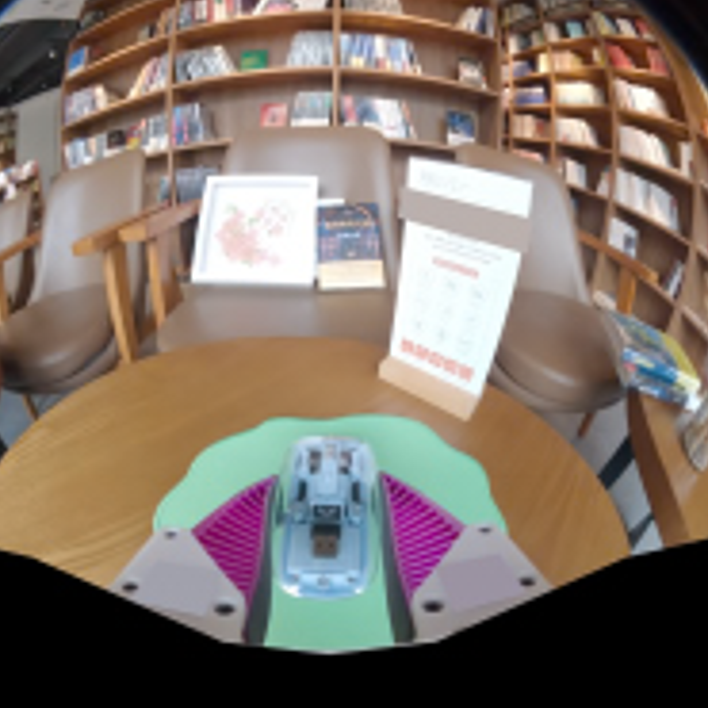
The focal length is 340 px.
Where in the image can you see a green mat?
<177, 499>
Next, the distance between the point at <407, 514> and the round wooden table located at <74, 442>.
12.3 in
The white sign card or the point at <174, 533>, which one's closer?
the point at <174, 533>
